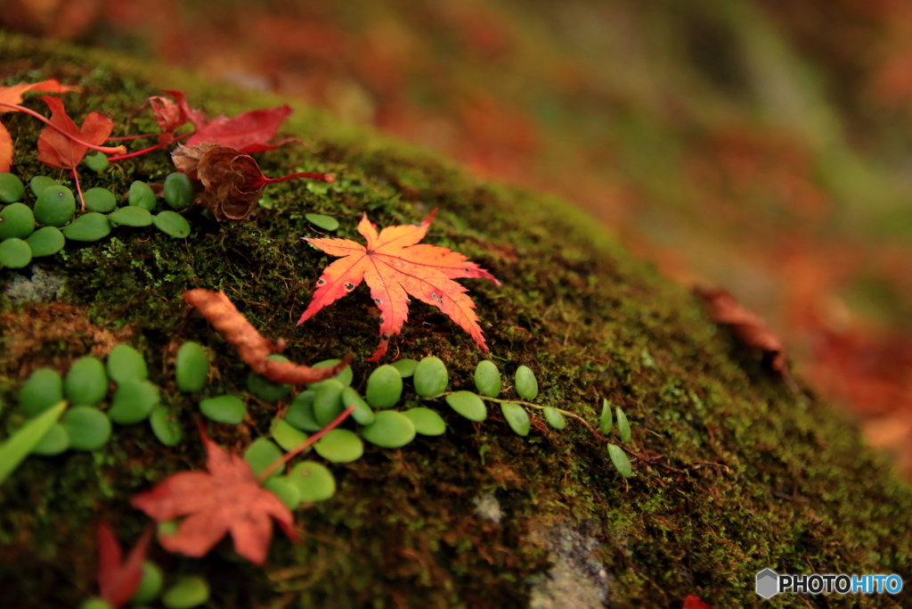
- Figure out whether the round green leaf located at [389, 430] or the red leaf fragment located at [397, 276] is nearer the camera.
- The round green leaf, by the look of it.
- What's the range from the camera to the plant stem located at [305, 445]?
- The plant stem located at [305, 445] sits about 0.127 m away.
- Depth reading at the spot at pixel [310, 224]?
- It's roughly 0.173 m from the lens.
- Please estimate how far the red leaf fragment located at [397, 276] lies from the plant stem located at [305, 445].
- Straight line: 0.048 m.
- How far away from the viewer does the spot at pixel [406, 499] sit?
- Around 0.129 m.
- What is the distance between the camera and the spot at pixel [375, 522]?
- Close to 0.124 m.
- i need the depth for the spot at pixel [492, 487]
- Somewhere near 0.136 m.
